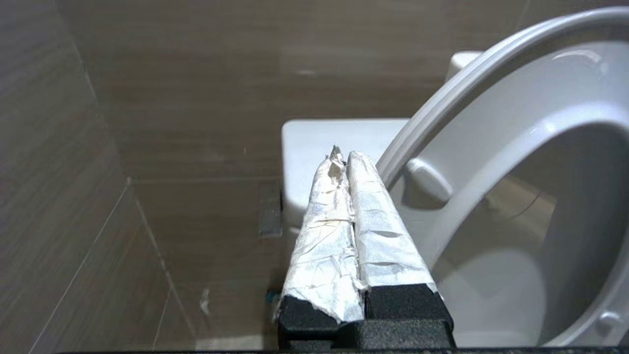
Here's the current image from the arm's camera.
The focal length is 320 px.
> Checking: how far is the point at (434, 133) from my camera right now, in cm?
22.9 centimeters.
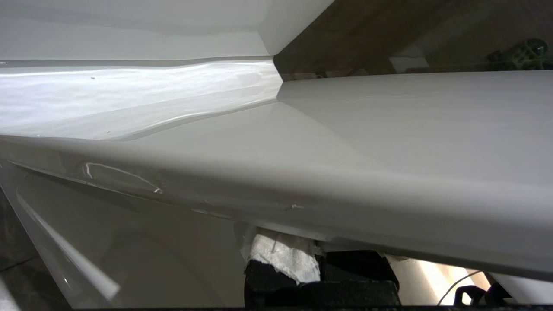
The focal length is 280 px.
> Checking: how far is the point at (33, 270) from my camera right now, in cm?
54.9 centimeters.
